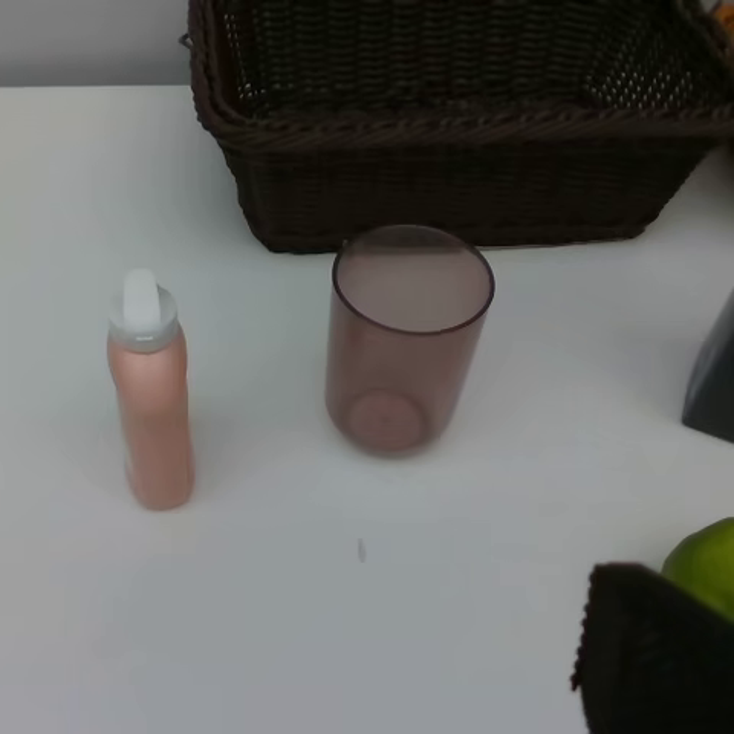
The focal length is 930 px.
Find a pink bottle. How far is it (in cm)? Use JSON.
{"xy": [147, 344], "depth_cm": 37.1}
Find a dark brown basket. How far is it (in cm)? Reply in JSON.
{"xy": [487, 121], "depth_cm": 46.7}
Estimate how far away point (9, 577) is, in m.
0.418
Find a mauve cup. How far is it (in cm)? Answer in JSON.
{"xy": [413, 289], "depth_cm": 43.9}
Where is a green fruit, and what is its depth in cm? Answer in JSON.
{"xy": [698, 565], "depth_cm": 36.6}
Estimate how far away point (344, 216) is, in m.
0.525
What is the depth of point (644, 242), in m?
0.562
